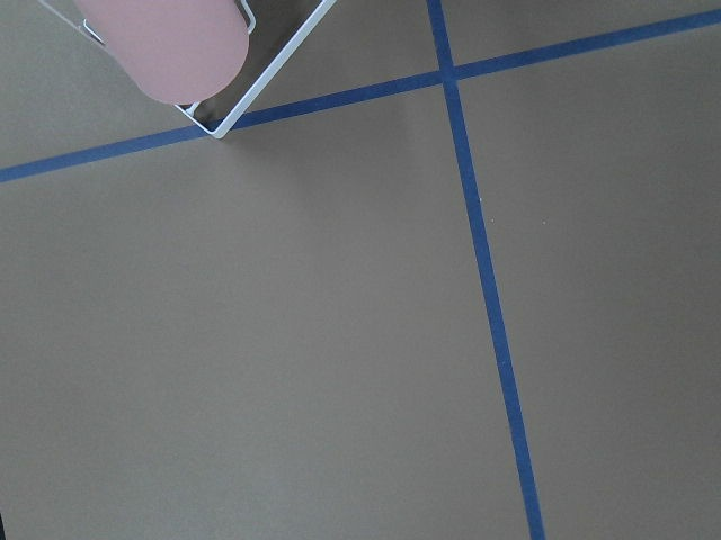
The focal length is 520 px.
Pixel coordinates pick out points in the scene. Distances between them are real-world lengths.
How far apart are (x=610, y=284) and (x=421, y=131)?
0.553 feet

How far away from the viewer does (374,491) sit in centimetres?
37.6

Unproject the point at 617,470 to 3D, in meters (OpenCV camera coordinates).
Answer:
(0.178, 0.137, 0.363)

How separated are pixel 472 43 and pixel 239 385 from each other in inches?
11.65

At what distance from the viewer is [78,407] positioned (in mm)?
393

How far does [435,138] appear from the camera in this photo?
14.58 inches

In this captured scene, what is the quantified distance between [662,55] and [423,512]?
1.179ft

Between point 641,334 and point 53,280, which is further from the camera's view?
point 53,280

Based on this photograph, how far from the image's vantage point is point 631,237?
36.1cm

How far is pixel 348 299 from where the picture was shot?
14.81 inches

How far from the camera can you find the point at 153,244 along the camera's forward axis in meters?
0.387

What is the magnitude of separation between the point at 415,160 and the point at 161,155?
186mm

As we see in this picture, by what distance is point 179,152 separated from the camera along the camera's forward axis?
385 mm

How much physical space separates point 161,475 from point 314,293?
0.178m

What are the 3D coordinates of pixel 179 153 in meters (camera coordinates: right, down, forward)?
(-0.133, -0.088, 0.385)

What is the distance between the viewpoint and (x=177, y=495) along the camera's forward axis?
387mm

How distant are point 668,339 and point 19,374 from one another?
1.551ft

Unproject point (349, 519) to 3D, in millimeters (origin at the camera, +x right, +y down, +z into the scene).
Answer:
(-8, 177, 377)

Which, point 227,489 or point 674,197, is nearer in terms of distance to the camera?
point 674,197

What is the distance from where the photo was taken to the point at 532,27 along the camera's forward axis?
0.364 meters
